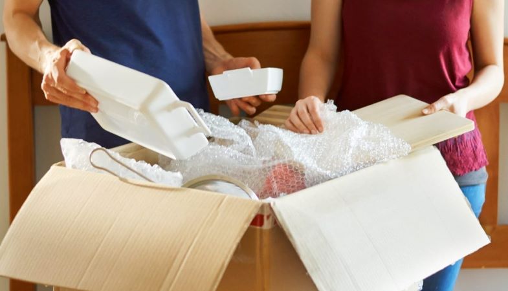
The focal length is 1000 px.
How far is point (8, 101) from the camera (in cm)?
217.5
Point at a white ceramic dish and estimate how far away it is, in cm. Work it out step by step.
Position in the image: (139, 107)
Edges: (70, 61), (202, 147)
Span in the image = √((202 − 70)² + (147 − 61)²) = 158 px
Actual span ≈ 22.9 cm
Distance = focal length × actual span / span in the image = 1000 × 22.9 / 158 = 144.9 cm
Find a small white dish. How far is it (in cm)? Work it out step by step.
Position in the image: (246, 83)
Edges: (211, 86), (282, 78)
Span in the image = √((282 − 211)² + (86 − 78)²) = 71 px
Actual span ≈ 11.5 cm
Distance = focal length × actual span / span in the image = 1000 × 11.5 / 71 = 162.0 cm
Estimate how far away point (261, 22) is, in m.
2.200
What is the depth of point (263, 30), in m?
2.196
